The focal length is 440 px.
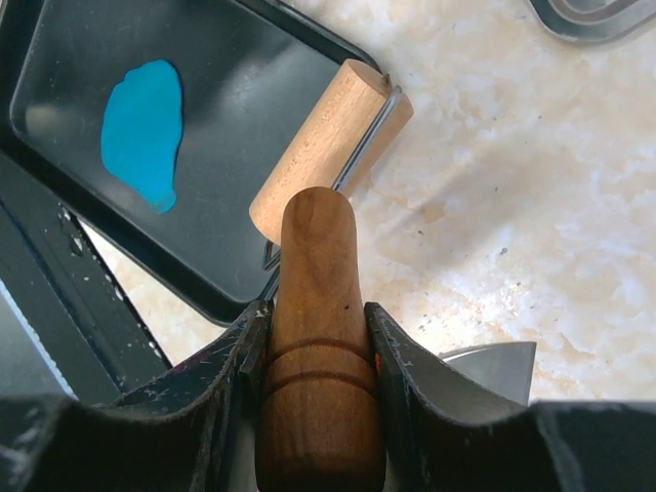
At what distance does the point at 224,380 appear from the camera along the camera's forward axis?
0.273 feet

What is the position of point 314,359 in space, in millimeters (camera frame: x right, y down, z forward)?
(-3, 26, 103)

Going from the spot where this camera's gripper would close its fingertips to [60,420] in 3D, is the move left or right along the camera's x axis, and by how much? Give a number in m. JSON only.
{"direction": "left", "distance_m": 0.019}

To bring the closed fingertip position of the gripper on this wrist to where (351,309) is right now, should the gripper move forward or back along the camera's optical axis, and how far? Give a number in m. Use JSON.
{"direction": "back", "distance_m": 0.032}

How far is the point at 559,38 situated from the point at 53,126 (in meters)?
0.433

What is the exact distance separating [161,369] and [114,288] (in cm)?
9.0

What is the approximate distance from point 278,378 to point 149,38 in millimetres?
370

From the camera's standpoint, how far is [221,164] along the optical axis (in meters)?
0.372

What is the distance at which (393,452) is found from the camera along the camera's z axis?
89mm

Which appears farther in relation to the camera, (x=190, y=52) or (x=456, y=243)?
(x=190, y=52)

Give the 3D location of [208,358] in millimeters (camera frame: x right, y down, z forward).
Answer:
(-26, 24, 95)

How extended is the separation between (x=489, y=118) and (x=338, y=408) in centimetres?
26.8

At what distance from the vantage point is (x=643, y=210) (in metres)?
0.286

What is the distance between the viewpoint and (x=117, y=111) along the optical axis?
0.395 m

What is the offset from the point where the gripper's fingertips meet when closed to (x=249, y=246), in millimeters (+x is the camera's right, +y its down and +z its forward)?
(-63, -21, 227)

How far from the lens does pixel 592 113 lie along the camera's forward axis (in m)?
0.287

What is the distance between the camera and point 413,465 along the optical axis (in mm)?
69

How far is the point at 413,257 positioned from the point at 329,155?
6.01 inches

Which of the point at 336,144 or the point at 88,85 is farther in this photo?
the point at 88,85

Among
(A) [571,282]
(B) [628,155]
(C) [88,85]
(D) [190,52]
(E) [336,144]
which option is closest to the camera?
(E) [336,144]

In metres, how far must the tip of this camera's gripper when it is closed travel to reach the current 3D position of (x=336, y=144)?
0.088

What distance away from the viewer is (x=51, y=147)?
0.424 metres

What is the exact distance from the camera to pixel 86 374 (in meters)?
0.445

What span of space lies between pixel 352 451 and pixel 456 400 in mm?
30

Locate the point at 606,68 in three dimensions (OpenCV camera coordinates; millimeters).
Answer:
(179, -114, 281)

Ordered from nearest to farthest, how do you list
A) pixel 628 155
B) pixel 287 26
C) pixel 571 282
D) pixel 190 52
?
pixel 628 155
pixel 571 282
pixel 287 26
pixel 190 52

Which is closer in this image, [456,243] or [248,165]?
[456,243]
